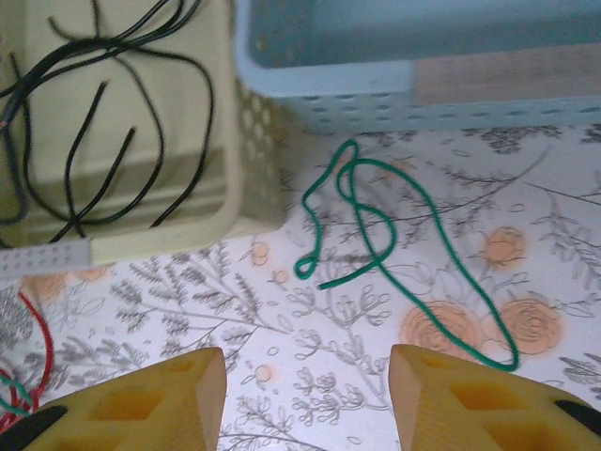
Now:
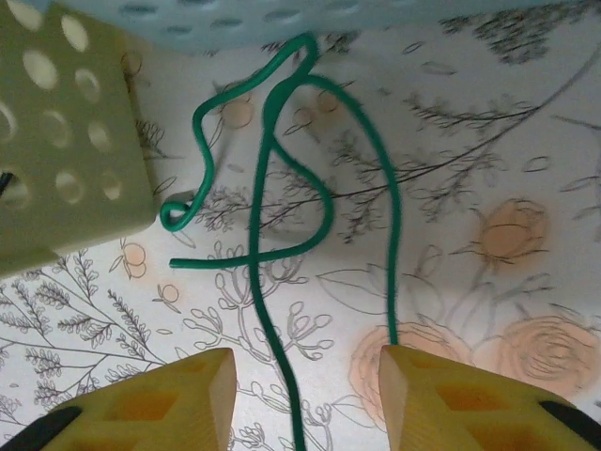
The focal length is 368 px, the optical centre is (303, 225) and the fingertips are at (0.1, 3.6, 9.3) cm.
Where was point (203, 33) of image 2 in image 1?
[336, 123]
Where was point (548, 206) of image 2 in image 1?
[524, 232]
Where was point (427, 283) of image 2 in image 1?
[453, 275]
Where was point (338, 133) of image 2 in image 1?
[402, 184]
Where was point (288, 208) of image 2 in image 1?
[368, 225]
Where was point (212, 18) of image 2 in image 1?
[347, 117]
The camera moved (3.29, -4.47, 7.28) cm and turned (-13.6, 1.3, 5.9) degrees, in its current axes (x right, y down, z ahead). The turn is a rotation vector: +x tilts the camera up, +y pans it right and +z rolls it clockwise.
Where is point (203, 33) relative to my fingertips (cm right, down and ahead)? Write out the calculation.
In image 1: (336, 123)
Lens distortion: small
Without the rotation = (336, 123) rotated by (13.6, -1.3, -5.9) degrees = (314, 18)
Parallax in x = 314 − 203 = 111 px
Pixels from centre = 314 − 303 = 11 px
Depth = (focal length × move right − pixels from centre × move ahead) ÷ parallax = (368 × 3.29 − 11 × 7.28) ÷ 111 = (1210.72 − 80.08) ÷ 111 = 1130.64 ÷ 111 = 10.2 cm
Right of the camera = (x − centre x) × depth ÷ focal length = (203 − 303) × 10.2 ÷ 368 = -2.8 cm
Down from the camera = (y − centre y) × depth ÷ focal length = (33 − 225) × 10.2 ÷ 368 = -5.3 cm
Offset = (right, down, depth) − fingertips = (-2.8, -5.3, 10.2) − (0.1, 3.6, 9.3) = (-2.9, -8.9, 0.9) cm
Would the fingertips close on that exact spot? no
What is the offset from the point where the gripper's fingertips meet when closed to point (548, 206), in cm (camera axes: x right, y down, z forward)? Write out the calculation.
In image 1: (524, 232)
Lens distortion: small
Without the rotation = (524, 232) rotated by (13.6, -1.3, -5.9) degrees = (514, 121)
Parallax in y = 121 − 206 = -85 px
Pixels from centre = 121 − 225 = -104 px
Depth = (focal length × move down − pixels from centre × move ahead) ÷ parallax = (368 × (-4.47) − (-104) × 7.28) ÷ (-85) = (-1644.96 − (-757.12)) ÷ (-85) = -887.84 ÷ (-85) = 10.4 cm
Right of the camera = (x − centre x) × depth ÷ focal length = (548 − 303) × 10.4 ÷ 368 = 6.9 cm
Down from the camera = (y − centre y) × depth ÷ focal length = (206 − 225) × 10.4 ÷ 368 = -0.5 cm
Offset = (right, down, depth) − fingertips = (6.9, -0.5, 10.4) − (0.1, 3.6, 9.3) = (6.8, -4.1, 1.1) cm
Would the fingertips close on that exact spot? no
